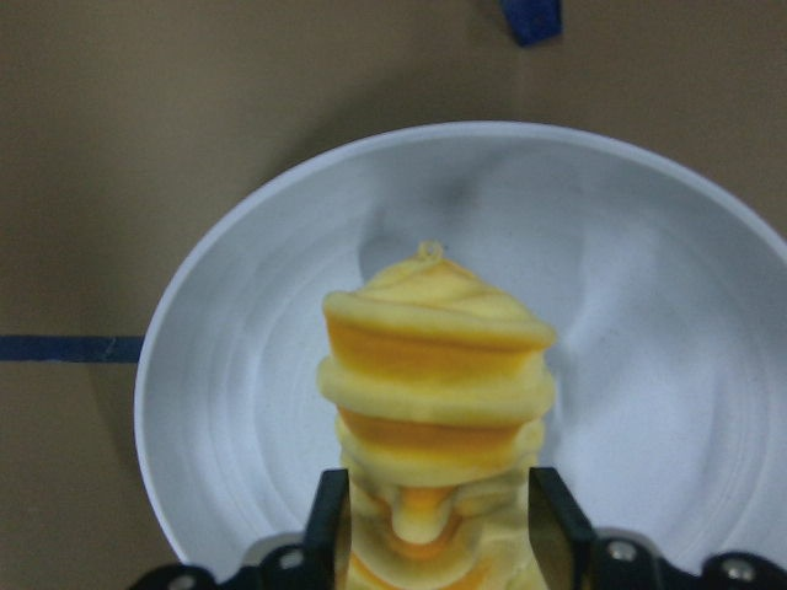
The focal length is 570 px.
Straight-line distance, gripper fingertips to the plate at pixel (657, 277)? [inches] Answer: 3.4
